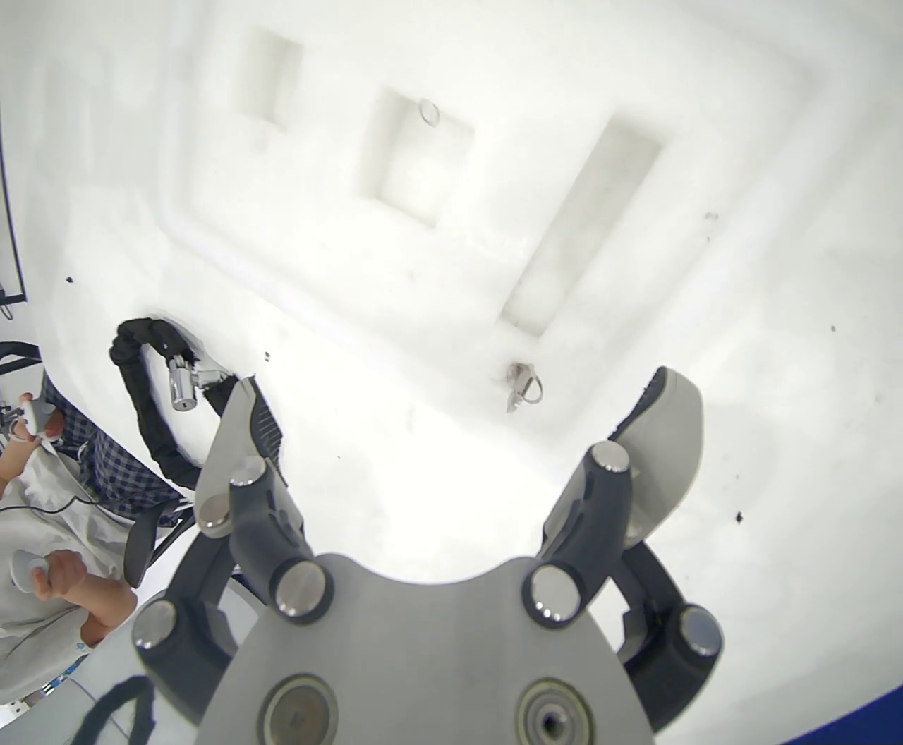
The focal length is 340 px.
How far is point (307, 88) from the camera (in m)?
0.165
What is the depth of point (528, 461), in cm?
22.7
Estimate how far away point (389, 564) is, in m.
0.327
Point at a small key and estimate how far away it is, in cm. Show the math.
Position in the image: (521, 384)
Edges: (524, 363), (524, 403)
Size in the image = 403 - 363 = 40 px
Real size: about 2.0 cm
Distance from the camera = focal length * real size / size in the image = 340 * 2.0 / 40 = 17.0 cm
